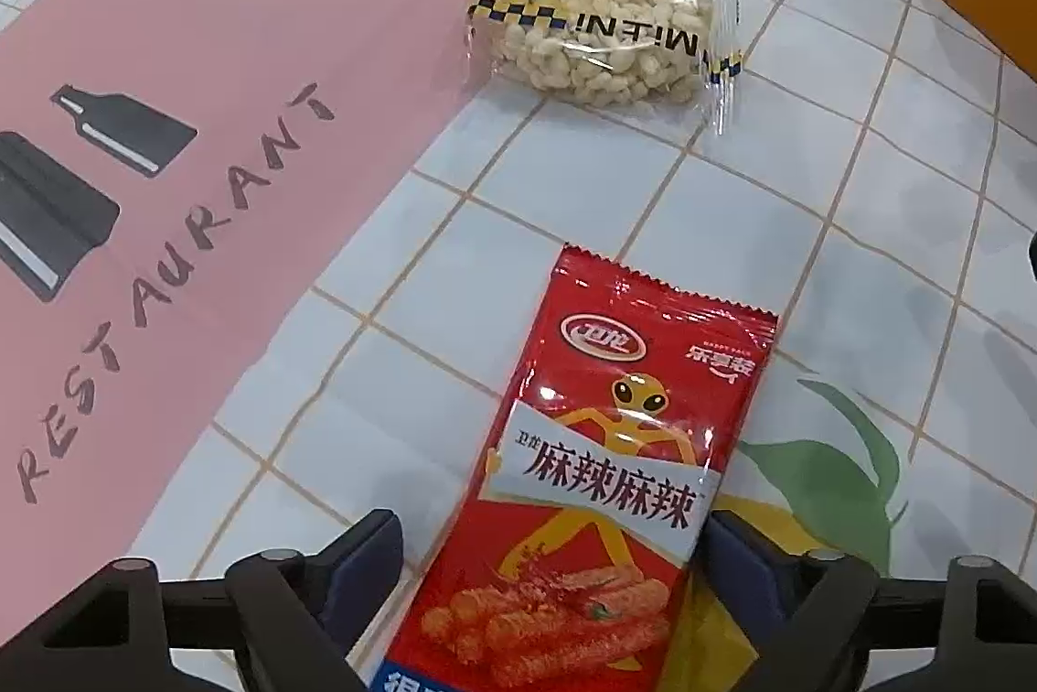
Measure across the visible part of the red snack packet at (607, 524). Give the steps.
Real span: about 5.1 cm
Edges: (473, 479), (690, 553)
Span in the image = sqrt((690 - 473)^2 + (553 - 479)^2) = 229 px
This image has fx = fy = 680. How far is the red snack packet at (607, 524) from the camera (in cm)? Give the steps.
Distance = focal length * real span / span in the image = 680 * 5.1 / 229 = 15.1 cm
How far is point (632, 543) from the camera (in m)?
0.146
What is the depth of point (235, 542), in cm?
15.5
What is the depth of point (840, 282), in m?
0.182
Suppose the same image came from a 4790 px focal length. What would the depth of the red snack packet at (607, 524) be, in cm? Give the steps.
Distance = focal length * real span / span in the image = 4790 * 5.1 / 229 = 106.7 cm
